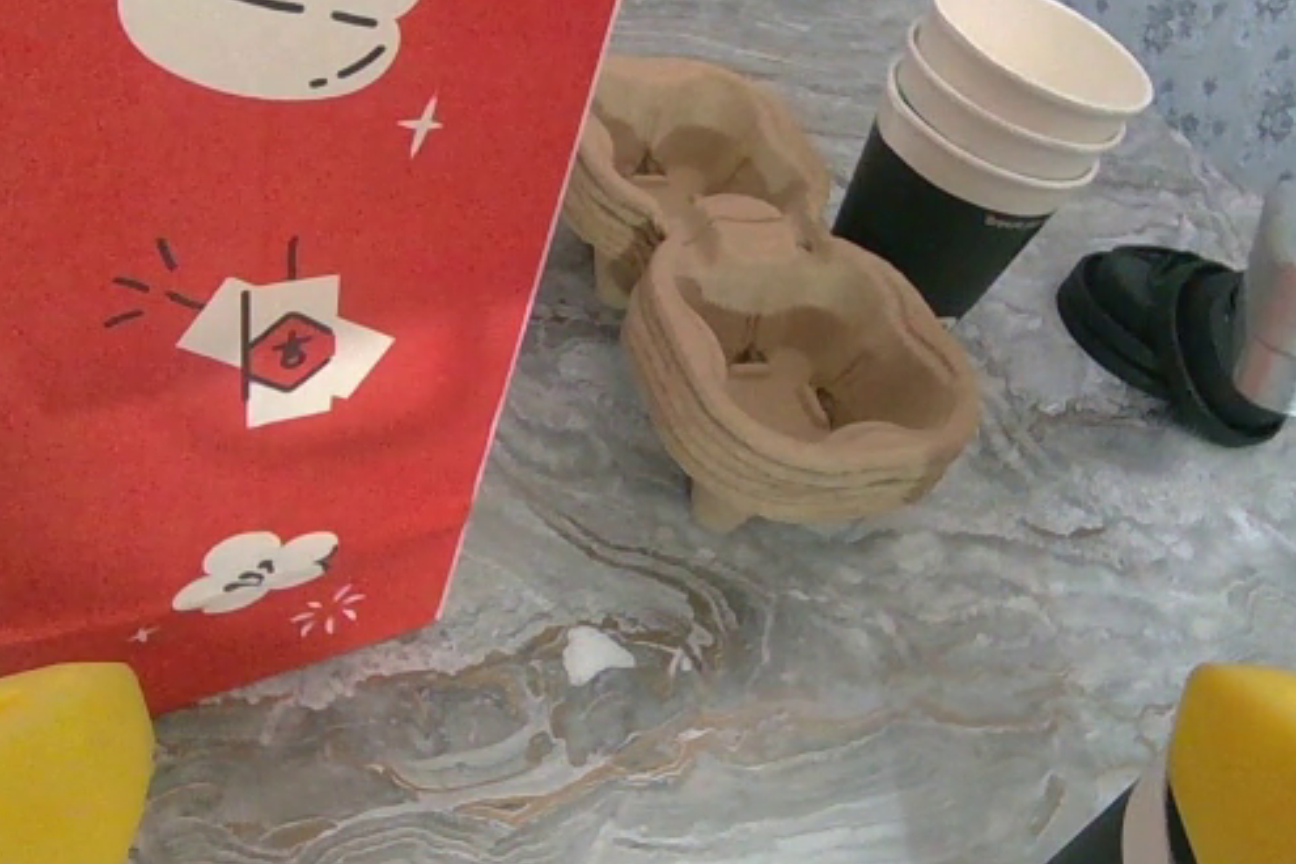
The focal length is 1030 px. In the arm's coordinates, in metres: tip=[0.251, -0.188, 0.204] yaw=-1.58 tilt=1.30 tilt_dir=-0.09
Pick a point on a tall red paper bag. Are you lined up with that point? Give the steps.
Tall red paper bag: at (189, 153)
Going straight down, the gripper lands: below the image
Gap right in the image ≈ -0.069 m
Gap up in the image ≈ 0.085 m
Image right, in the arm's axes = (cos(yaw), sin(yaw)) = (cos(-1.58), sin(-1.58)) = (-0.009, -1.000)
Image up, in the arm's axes = (-sin(yaw), cos(yaw)) = (1.000, -0.009)
Move = gap right × image right + gap up × image up = -0.069 × (-0.009, -1.000) + 0.085 × (1.000, -0.009) = (0.086, 0.068) m
Goal = tip + move = (0.251, -0.188) + (0.086, 0.068) = (0.337, -0.120) m
Distance to move = √(0.086² + 0.068²) = 0.110 m
Lined up (within 0.02 m)? 0.110 ≥ 0.02, so no
